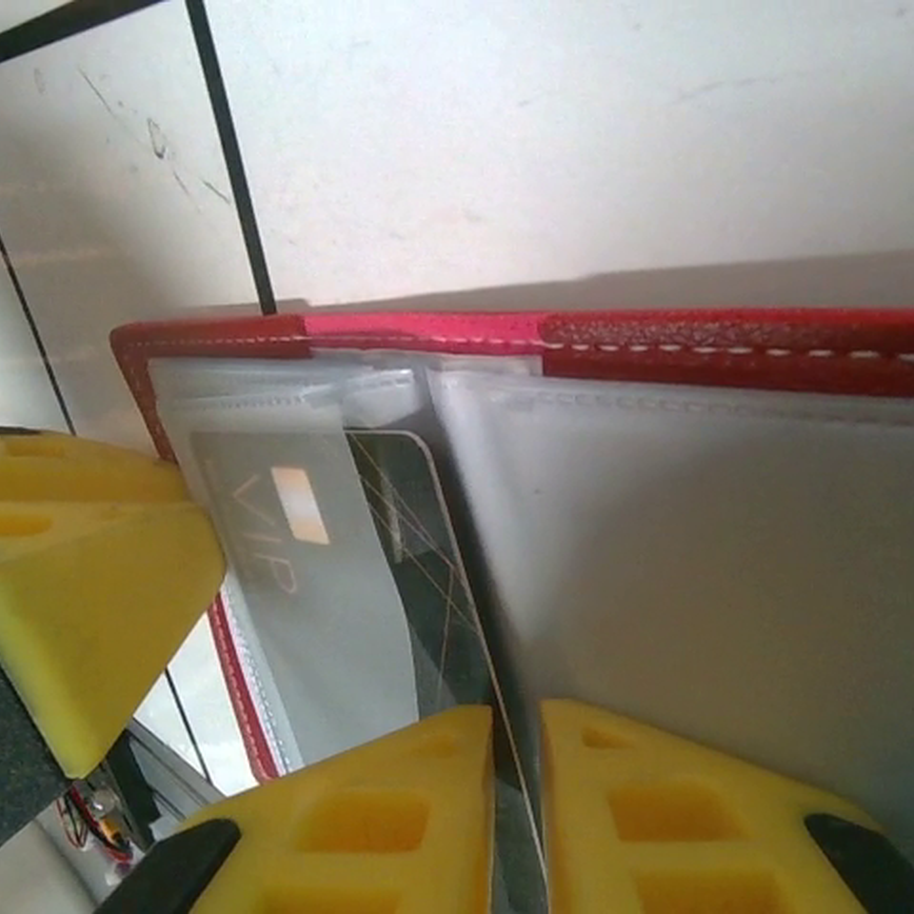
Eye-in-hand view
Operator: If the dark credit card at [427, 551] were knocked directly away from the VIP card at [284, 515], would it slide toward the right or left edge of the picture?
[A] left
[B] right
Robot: B
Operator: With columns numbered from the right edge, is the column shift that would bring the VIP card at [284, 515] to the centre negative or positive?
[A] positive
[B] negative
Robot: B
